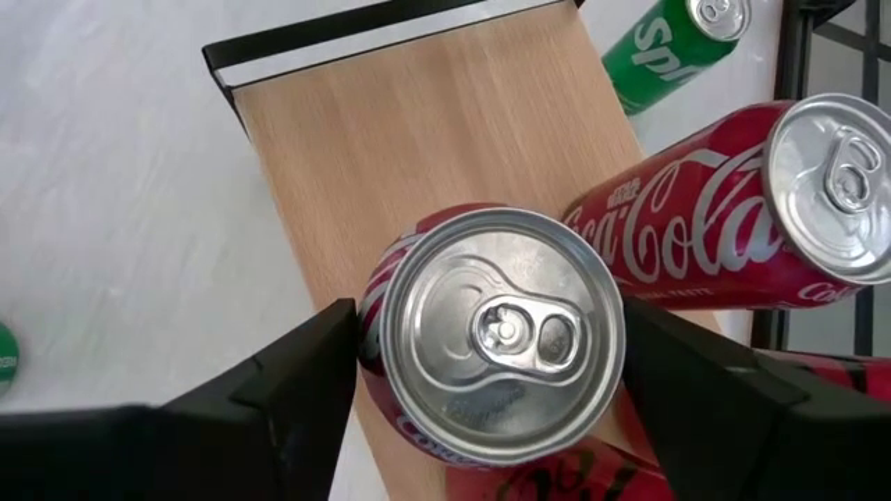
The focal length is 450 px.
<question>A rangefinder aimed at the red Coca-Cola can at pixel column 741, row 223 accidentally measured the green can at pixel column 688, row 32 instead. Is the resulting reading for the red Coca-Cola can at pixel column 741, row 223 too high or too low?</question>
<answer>Too high.</answer>
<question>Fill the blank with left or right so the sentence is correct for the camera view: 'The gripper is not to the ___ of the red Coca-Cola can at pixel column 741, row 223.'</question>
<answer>Right.</answer>
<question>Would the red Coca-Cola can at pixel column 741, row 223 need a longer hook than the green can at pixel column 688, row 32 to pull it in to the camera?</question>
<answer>No.</answer>
